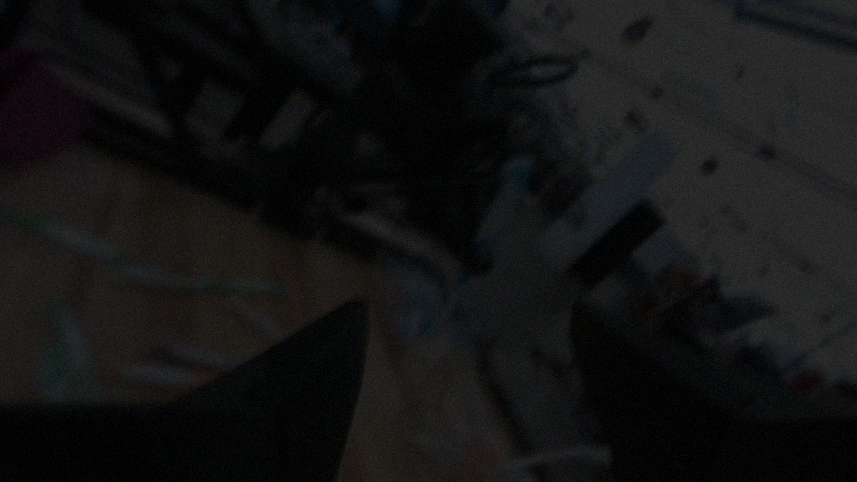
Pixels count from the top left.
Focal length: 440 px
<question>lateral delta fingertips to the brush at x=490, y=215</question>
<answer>About 0.039m right, I think.</answer>
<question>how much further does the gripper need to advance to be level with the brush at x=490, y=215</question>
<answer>0.240m or so.</answer>
